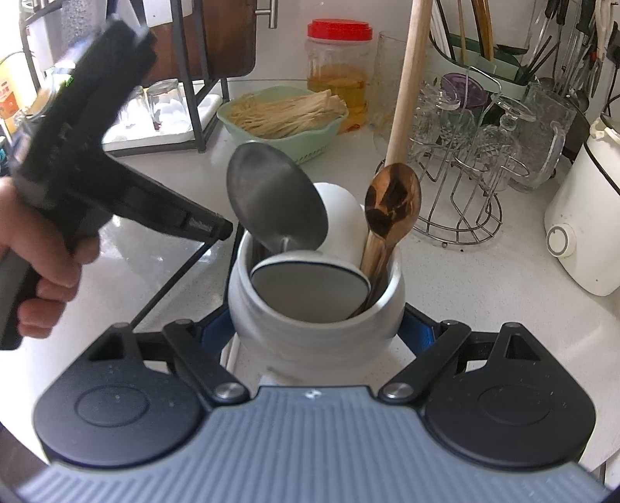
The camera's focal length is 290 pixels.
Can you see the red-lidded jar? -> Yes.
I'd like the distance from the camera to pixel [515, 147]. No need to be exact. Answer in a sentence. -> The photo places pixel [515, 147] at a depth of 26cm.
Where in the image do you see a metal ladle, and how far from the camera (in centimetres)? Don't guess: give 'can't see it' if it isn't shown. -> [275, 201], 9cm
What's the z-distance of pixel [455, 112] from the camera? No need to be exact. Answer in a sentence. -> The camera sees pixel [455, 112] at a depth of 26cm.
